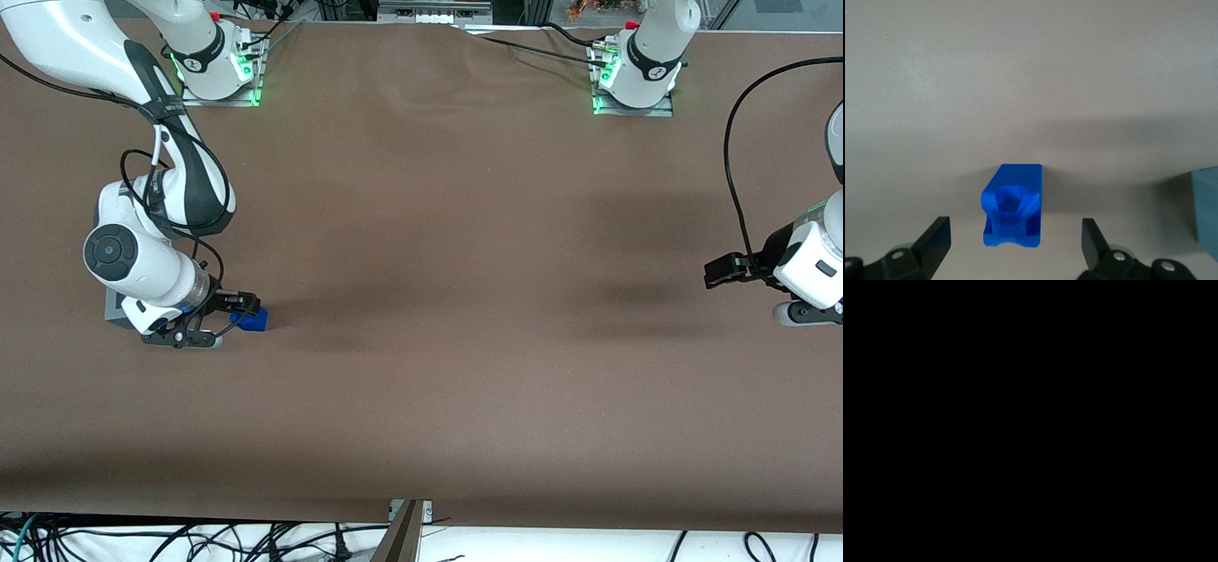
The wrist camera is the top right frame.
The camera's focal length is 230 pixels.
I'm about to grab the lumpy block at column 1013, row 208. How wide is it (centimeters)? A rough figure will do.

I'd estimate 5 centimeters.

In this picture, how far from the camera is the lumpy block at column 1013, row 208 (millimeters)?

Around 169 millimeters.

